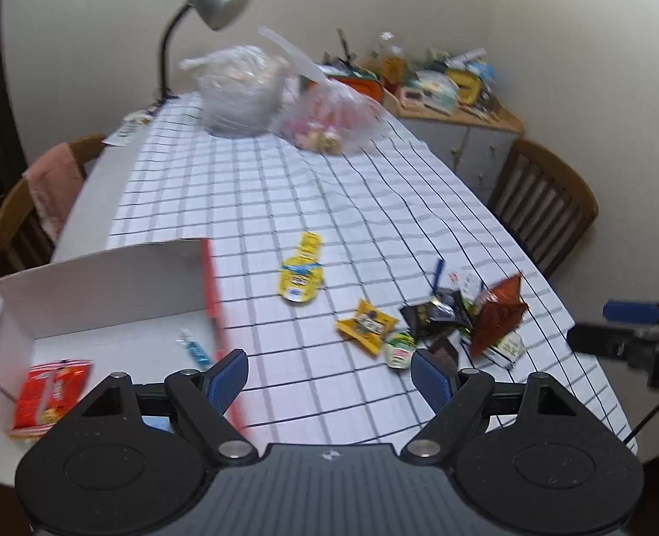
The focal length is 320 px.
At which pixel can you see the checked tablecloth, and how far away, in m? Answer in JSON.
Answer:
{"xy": [269, 197], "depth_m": 0.510}

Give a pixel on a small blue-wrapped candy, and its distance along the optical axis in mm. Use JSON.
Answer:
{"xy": [195, 350], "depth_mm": 300}

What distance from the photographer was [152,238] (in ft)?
1.367

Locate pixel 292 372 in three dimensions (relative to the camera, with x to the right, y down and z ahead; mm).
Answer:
(-37, 105, 312)

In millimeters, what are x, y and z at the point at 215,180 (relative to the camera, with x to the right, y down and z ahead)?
(-203, -157, 534)

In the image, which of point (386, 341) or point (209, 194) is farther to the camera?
point (209, 194)

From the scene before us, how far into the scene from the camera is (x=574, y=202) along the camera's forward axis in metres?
0.824

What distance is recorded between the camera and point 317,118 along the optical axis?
0.595m

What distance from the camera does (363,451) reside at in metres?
0.059

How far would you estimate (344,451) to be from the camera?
5.9 centimetres

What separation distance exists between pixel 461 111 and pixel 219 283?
1014 millimetres

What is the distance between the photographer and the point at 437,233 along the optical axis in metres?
0.495

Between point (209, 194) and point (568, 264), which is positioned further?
point (568, 264)

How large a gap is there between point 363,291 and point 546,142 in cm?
102.5

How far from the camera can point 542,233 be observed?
0.969 meters

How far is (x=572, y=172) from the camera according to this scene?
0.807 meters

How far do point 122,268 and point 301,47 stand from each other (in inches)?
36.91

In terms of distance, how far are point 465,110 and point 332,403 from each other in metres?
1.098

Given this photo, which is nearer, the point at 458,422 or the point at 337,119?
the point at 458,422

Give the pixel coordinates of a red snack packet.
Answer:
(50, 393)
